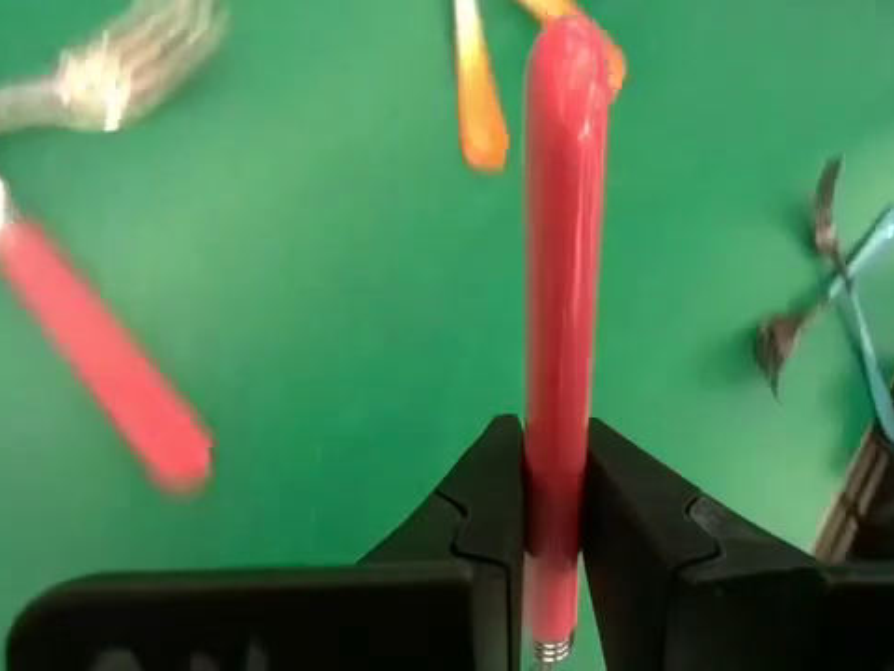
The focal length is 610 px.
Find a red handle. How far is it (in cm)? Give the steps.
Pixel: (149, 412)
Opposite edges: (10, 226), (201, 482)
Size in the image = √((201 − 10)² + (482 − 226)²) = 319 px
Actual size ≈ 10.6 cm
Depth = focal length × actual size ÷ size in the image = 610 × 10.6 ÷ 319 = 20.3 cm
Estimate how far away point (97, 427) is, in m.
0.206
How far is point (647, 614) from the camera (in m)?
0.070
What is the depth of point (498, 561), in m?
0.061
